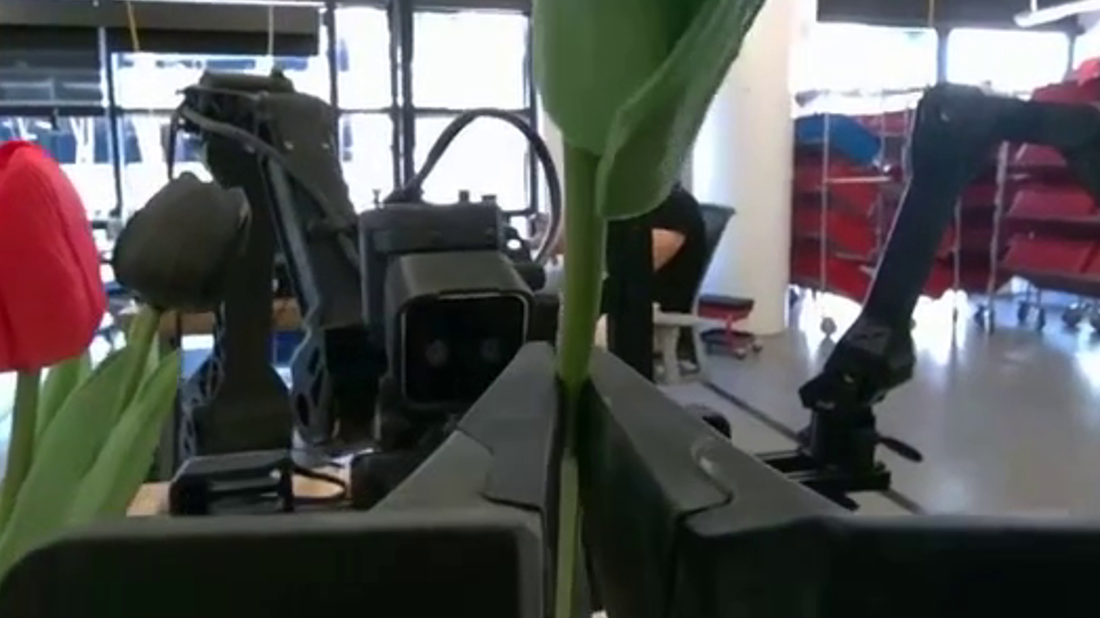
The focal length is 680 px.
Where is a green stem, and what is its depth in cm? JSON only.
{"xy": [583, 286], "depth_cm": 9.1}
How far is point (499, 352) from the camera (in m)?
0.250
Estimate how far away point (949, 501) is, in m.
2.250
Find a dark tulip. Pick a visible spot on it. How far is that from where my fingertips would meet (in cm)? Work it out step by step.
Where the fingertips would meet: at (566, 380), depth ≈ 11.0 cm
Dark tulip: at (181, 240), depth ≈ 24.8 cm
Ahead = object depth − fingertip depth = 24.8 − 11.0 = 13.8 cm
Right of the fingertips ≈ -12.7 cm
Down from the fingertips ≈ -2.7 cm
Distance = √(ahead² + right² + down²) = √(13.8² + (-12.7)² + (-2.7)²) = 18.9 cm
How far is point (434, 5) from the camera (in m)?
4.467
